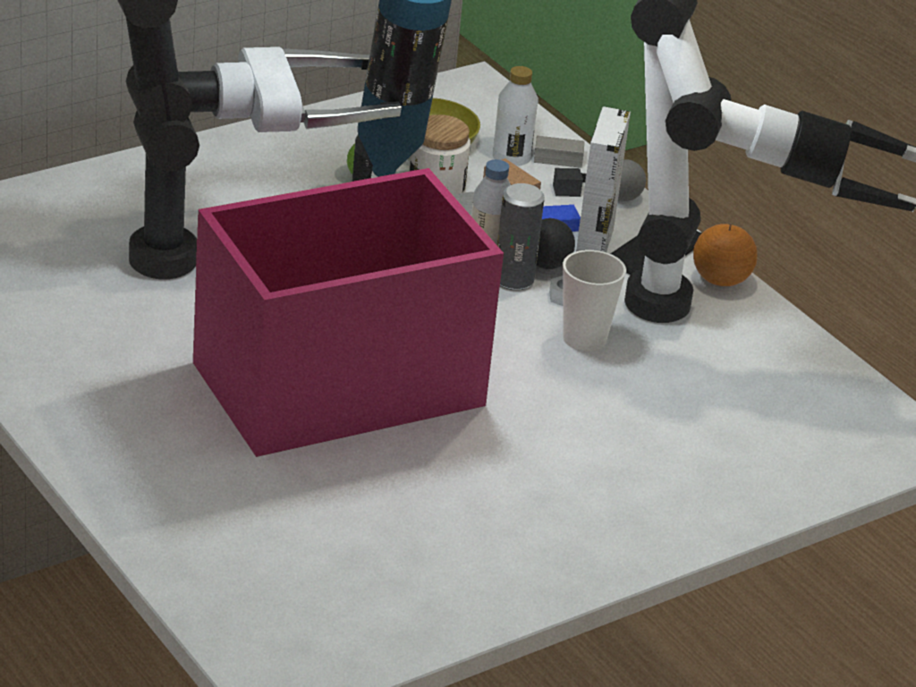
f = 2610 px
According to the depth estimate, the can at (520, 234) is 3.31 m from the camera.
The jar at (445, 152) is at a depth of 3.47 m.
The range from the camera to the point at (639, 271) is 3.36 m.
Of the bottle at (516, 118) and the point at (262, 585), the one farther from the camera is the bottle at (516, 118).
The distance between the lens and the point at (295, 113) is 3.21 m.
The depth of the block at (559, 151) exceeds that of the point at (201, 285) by 0.53 m.
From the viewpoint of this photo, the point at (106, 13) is 3.54 m away.
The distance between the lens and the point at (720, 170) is 5.20 m.
